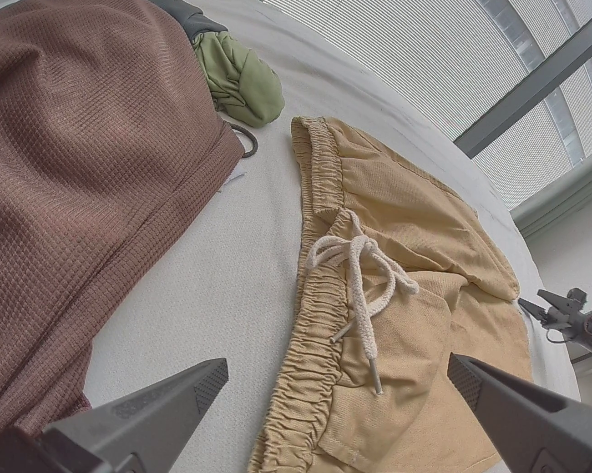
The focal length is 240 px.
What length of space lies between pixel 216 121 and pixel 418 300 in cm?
20.8

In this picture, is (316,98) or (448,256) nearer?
(448,256)

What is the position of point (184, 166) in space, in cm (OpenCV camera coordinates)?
(-6.8, -4.2, 13.6)

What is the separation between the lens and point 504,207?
3.150ft

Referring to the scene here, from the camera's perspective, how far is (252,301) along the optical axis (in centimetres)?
14.0

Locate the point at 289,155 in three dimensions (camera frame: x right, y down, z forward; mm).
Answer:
(-8, -83, 234)

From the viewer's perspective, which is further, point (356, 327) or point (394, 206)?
point (394, 206)

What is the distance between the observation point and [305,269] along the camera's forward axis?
16.2cm

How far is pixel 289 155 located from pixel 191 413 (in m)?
0.222

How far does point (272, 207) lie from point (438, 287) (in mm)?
155

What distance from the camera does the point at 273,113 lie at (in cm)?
23.2

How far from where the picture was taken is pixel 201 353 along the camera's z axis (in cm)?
11.0

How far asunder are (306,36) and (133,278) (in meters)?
0.810

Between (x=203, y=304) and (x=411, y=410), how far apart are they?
136 mm

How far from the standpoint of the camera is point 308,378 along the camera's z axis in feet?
0.353

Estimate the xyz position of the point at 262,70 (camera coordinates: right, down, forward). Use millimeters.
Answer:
(-39, -172, 218)

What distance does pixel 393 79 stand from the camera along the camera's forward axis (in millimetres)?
1012

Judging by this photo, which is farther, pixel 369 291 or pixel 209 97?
pixel 209 97

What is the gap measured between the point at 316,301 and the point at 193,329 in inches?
2.82

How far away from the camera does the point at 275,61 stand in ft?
1.139

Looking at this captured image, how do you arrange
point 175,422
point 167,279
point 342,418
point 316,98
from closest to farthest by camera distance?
point 175,422 < point 342,418 < point 167,279 < point 316,98

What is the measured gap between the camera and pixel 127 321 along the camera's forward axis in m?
0.101

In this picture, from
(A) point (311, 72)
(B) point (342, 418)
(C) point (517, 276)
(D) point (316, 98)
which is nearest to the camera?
(B) point (342, 418)
